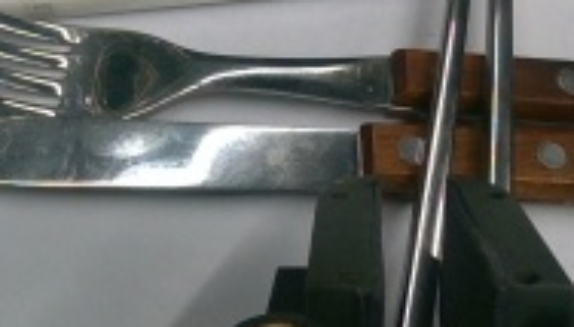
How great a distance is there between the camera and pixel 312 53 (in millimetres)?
148

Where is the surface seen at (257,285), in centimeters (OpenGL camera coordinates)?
(-0.5, -2.3, -12.3)

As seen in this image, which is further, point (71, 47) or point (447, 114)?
point (71, 47)

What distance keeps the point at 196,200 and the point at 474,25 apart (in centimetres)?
7.6

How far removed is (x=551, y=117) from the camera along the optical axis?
0.135m

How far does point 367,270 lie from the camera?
0.248ft

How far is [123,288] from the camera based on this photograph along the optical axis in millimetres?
122

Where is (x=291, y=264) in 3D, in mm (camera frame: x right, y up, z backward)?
(1, -19, -125)

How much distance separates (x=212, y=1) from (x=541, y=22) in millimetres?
78

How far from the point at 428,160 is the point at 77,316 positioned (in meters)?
0.067

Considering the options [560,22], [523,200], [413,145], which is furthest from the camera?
[560,22]

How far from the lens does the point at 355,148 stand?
12.6 centimetres

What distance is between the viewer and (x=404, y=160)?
4.39 inches

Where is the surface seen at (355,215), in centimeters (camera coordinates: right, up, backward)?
(0.9, -0.7, -8.9)

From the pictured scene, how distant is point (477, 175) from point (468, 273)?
37mm

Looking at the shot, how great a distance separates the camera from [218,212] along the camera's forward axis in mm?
129

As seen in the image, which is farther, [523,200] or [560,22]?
[560,22]

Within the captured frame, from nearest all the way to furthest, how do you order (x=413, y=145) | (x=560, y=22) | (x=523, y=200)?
(x=413, y=145), (x=523, y=200), (x=560, y=22)

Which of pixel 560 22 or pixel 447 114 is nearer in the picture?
pixel 447 114

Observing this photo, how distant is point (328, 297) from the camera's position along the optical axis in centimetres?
7.3

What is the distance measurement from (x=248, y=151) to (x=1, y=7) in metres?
0.061

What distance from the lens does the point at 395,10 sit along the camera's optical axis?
0.511 ft
